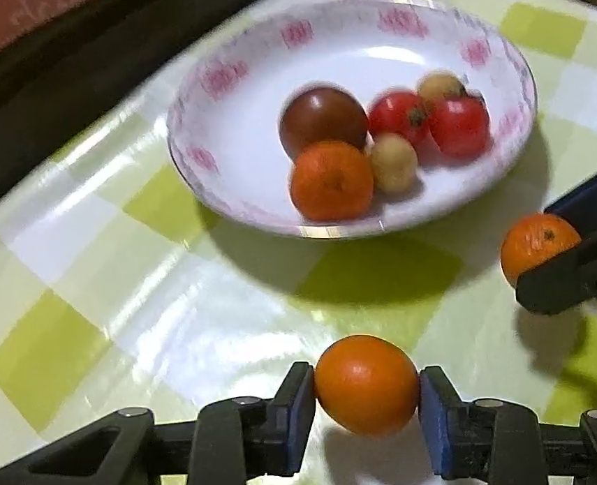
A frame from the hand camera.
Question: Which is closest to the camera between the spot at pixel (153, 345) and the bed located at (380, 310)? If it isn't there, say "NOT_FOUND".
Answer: NOT_FOUND

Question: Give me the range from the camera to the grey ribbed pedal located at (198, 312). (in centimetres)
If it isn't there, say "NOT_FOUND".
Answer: NOT_FOUND

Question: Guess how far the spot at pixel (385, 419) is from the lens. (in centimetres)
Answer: It's roughly 13.8 centimetres from the lens.

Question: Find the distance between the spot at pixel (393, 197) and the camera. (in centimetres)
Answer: Roughly 22.9 centimetres.

